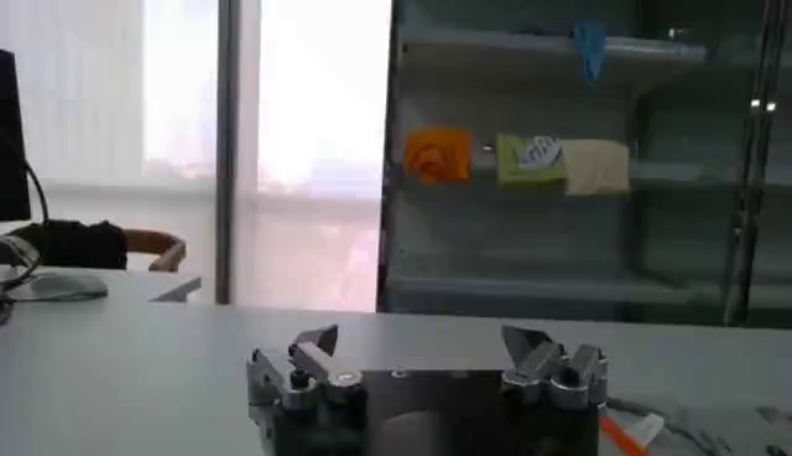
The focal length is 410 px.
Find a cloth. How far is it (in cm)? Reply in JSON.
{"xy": [595, 159], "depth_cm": 116.4}
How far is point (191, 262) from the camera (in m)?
1.81
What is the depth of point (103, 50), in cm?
172.2
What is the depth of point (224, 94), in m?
1.72
